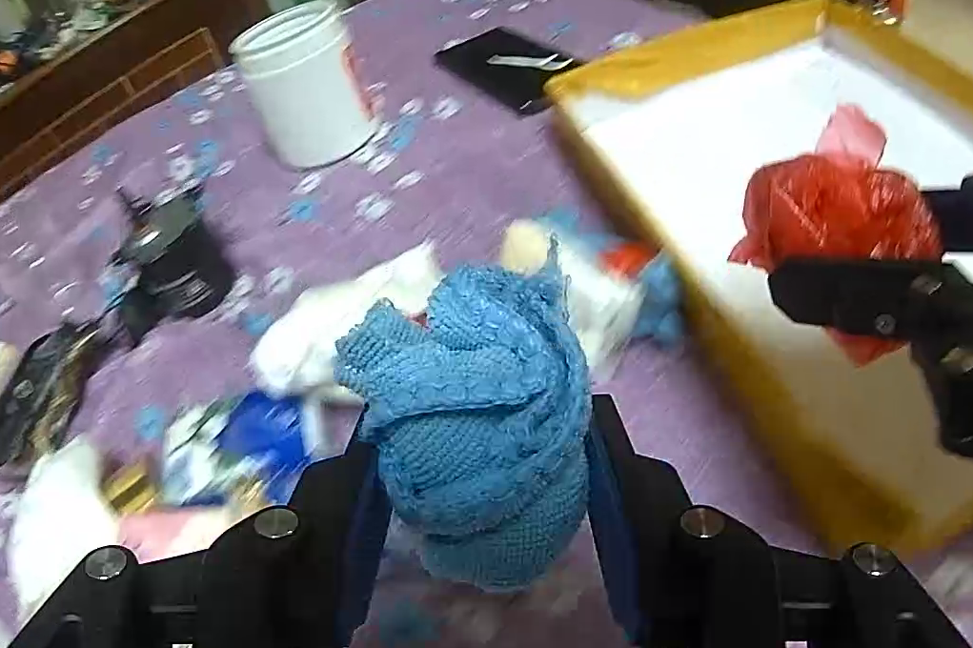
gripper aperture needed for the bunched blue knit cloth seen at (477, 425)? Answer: Roughly 3.8 centimeters.
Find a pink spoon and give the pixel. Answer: Not in this picture.
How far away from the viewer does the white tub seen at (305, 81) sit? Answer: Roughly 37.9 centimeters.
